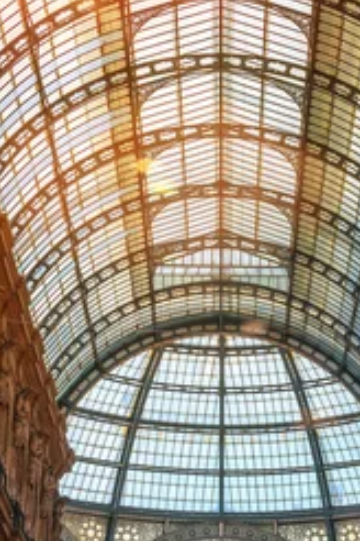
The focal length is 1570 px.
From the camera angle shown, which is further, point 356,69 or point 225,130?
point 225,130

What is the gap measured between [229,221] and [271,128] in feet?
37.2

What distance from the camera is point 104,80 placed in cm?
5311

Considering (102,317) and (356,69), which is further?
(102,317)

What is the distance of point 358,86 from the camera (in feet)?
170

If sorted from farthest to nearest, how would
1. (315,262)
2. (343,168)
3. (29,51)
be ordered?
(315,262) > (343,168) > (29,51)

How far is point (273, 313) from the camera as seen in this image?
3020 inches

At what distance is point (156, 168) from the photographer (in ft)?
205

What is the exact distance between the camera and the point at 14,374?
160 ft

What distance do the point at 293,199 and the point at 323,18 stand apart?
15775mm

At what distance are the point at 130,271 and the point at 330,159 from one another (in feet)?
50.2

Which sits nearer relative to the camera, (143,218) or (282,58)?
(282,58)

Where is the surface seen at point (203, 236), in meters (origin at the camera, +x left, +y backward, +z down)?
(-1.05, -71.51, -1.55)

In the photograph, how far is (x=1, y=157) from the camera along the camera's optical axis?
5199 cm

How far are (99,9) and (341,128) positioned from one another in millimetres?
11214

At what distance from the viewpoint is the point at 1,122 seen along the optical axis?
166 ft

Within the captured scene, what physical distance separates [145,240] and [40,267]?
7.85 metres

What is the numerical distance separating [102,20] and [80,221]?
545 inches

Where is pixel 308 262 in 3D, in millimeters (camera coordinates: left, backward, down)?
(-5681, -69435, -340)

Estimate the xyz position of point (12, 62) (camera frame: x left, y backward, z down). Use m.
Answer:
(5.10, -47.96, -6.30)

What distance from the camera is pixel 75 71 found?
5151 cm

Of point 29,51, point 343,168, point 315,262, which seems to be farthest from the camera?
point 315,262

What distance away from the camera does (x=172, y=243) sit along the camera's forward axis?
2787 inches
